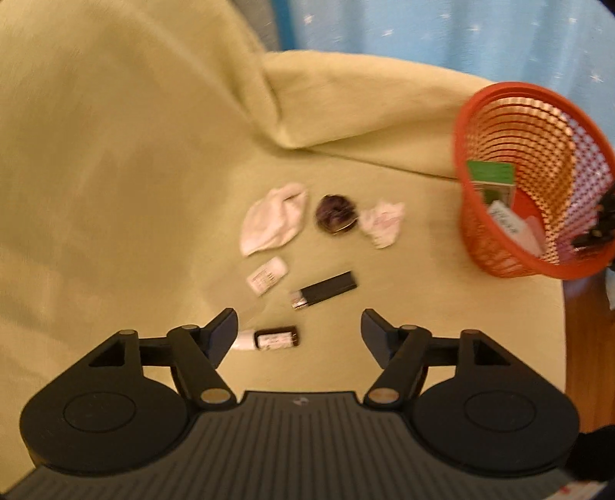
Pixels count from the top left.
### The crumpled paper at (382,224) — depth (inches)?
approx. 13.7 inches

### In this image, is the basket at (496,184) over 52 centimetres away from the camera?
no

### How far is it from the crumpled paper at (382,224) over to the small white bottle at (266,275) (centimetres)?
approx. 15.2 centimetres

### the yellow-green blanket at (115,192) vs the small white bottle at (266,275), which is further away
the small white bottle

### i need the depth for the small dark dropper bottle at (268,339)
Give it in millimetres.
approx. 299 millimetres

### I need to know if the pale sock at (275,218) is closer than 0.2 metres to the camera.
no

